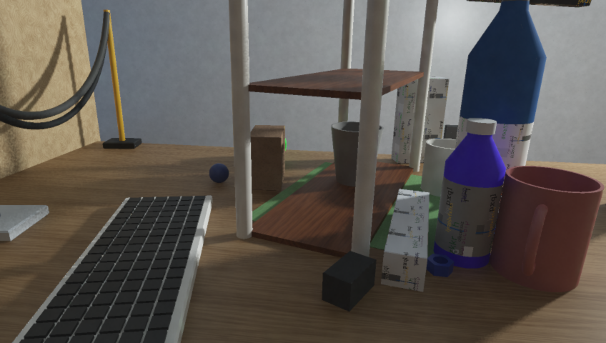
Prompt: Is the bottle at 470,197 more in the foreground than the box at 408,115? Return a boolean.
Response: True

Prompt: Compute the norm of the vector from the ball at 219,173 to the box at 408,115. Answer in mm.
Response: 408mm.

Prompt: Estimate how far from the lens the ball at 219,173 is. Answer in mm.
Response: 702mm.

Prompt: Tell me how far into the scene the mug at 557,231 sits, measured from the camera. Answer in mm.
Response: 400mm.

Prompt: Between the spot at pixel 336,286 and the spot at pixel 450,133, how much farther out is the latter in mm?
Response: 1930mm.

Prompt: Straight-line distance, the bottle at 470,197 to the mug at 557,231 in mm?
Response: 86mm.

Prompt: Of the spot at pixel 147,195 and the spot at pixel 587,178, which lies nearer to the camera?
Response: The spot at pixel 587,178.

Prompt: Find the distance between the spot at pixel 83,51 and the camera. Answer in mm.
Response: 932mm.

